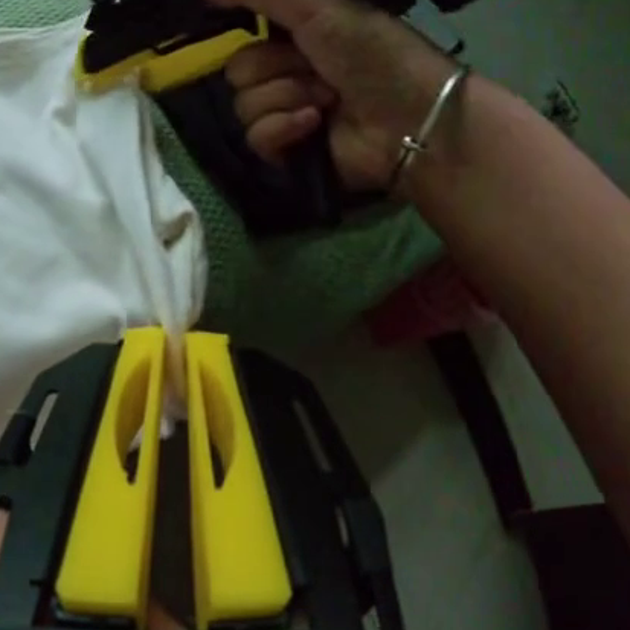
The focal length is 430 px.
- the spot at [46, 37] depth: 21 cm
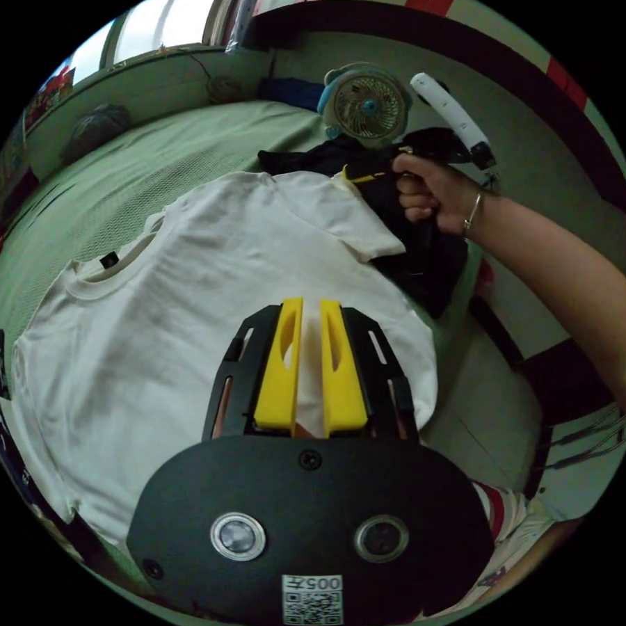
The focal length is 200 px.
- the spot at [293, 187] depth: 32 cm
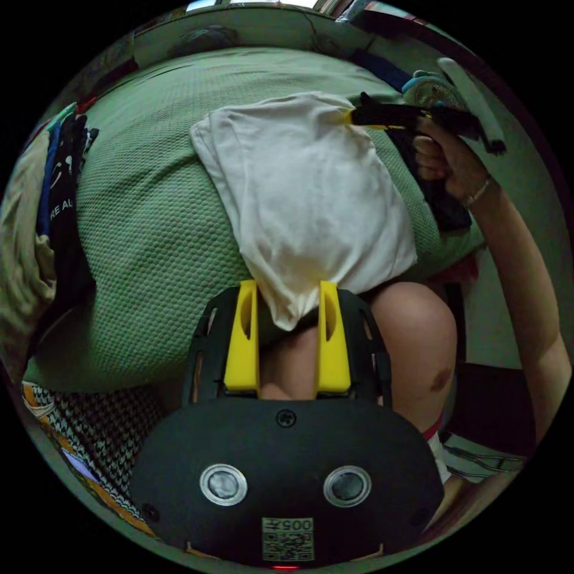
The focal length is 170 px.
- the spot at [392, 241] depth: 24 cm
